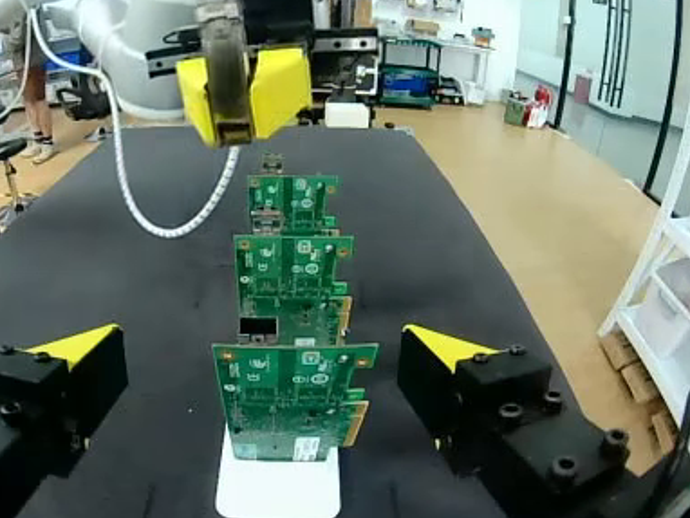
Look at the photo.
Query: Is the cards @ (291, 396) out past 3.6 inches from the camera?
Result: yes
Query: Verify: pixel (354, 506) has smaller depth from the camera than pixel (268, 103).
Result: no
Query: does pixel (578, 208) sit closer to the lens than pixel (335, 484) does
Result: no
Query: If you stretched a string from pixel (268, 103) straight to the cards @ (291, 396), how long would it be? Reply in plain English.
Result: In the real scene, pixel (268, 103) and the cards @ (291, 396) are separated by 4.9 inches, point to point.
